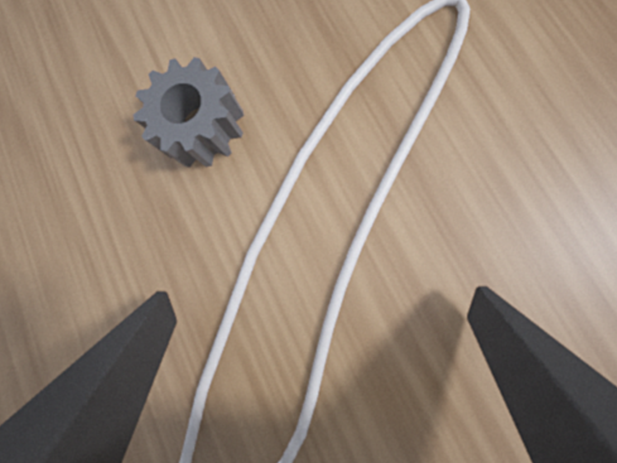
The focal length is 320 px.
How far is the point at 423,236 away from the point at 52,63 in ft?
0.620

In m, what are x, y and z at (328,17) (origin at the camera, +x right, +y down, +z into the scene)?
(0.009, -0.093, 0.139)

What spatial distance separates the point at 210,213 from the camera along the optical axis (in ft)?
0.432

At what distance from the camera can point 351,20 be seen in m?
0.138

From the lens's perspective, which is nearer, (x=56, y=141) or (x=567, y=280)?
(x=567, y=280)

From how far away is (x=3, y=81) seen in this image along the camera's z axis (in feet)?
0.508

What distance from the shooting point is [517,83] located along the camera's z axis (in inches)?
4.91

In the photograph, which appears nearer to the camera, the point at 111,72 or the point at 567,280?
the point at 567,280

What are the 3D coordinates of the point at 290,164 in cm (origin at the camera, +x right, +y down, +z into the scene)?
(-0.7, -2.7, 13.1)

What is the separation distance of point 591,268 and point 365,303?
8.0 centimetres

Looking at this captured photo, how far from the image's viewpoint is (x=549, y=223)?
11.6 centimetres

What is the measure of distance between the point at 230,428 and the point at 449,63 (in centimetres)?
16.3

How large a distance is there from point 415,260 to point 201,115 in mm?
97

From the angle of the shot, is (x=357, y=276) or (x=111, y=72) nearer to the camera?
(x=357, y=276)

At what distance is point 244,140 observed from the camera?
0.135 meters

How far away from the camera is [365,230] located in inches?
4.69

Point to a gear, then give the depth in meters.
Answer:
(183, 100), 0.132 meters

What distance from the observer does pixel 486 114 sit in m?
0.124
